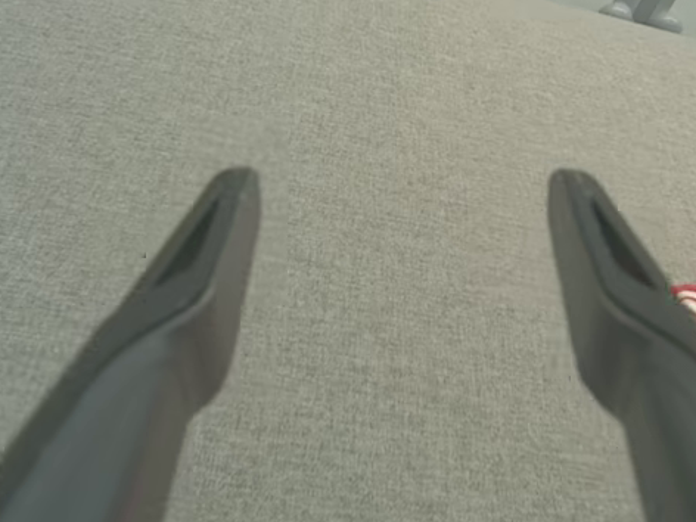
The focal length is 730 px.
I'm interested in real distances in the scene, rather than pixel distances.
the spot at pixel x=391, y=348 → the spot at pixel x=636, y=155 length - 16.9 cm
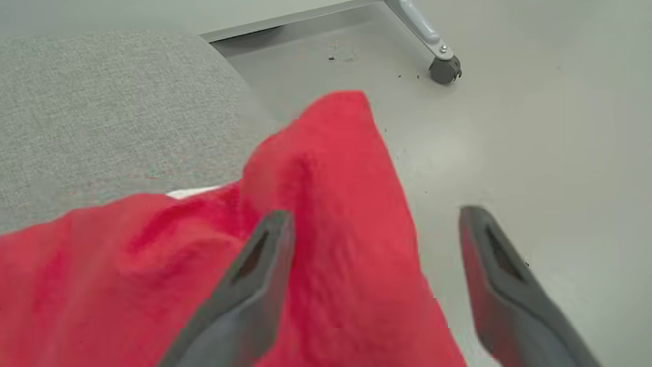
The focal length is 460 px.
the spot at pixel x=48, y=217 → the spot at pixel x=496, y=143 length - 71.1 cm
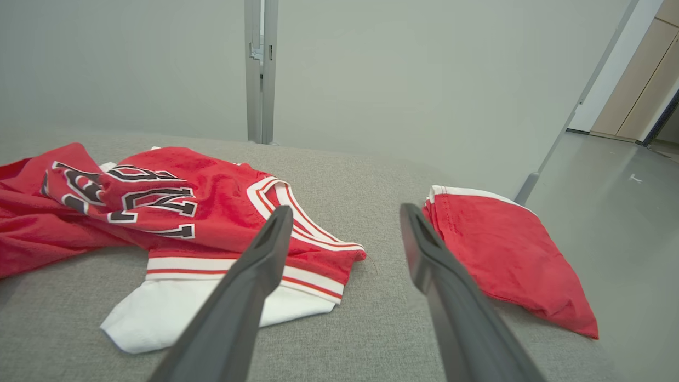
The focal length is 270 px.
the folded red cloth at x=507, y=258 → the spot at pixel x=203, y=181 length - 31.5 cm
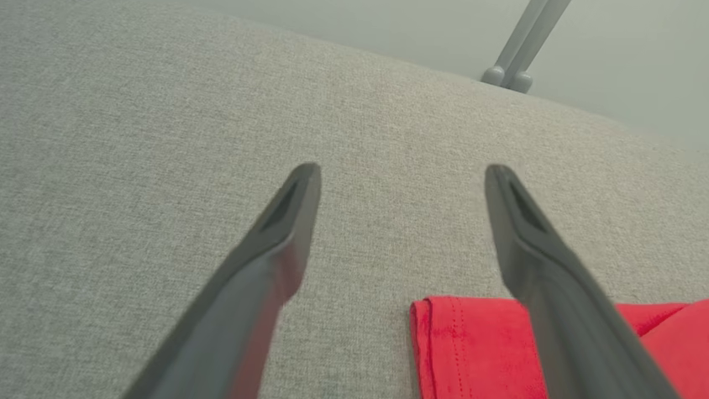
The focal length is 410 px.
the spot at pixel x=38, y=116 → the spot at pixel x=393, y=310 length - 23.4 cm
